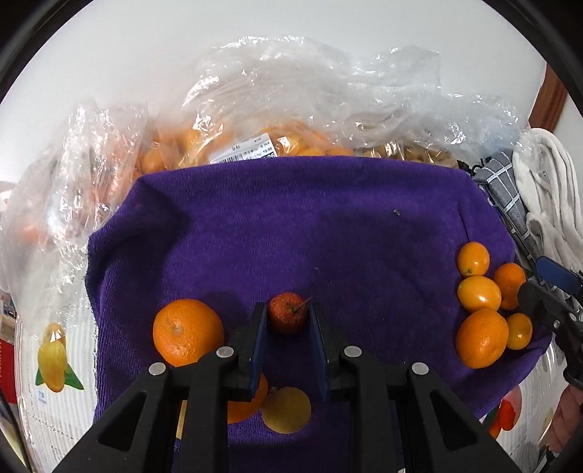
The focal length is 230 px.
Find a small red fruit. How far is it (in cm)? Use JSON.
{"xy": [288, 317], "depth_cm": 11.4}
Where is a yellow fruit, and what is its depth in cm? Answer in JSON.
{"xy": [288, 409], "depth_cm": 8.7}
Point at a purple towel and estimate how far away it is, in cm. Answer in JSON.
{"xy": [328, 226], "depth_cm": 16.8}
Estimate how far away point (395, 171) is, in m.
0.174
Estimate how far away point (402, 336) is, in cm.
12.5
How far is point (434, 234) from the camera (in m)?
0.172
